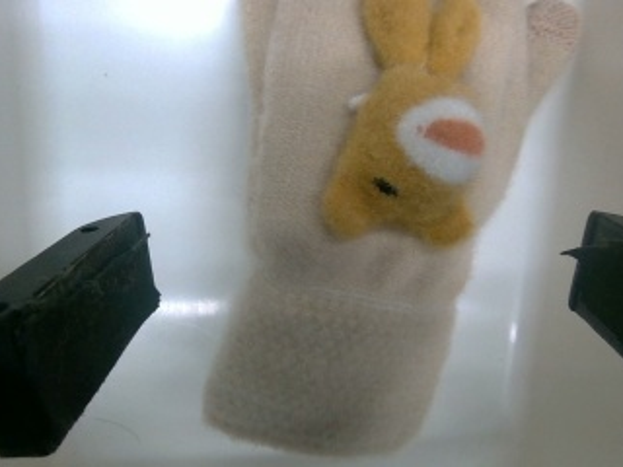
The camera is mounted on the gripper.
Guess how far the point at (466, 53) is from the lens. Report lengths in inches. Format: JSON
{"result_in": 5}
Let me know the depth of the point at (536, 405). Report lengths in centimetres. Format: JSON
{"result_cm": 18}
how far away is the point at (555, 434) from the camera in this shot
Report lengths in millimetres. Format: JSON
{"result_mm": 183}
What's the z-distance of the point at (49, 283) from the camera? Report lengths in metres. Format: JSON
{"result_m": 0.06}
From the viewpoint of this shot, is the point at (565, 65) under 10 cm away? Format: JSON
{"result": false}
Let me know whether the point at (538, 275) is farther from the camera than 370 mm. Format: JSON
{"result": false}
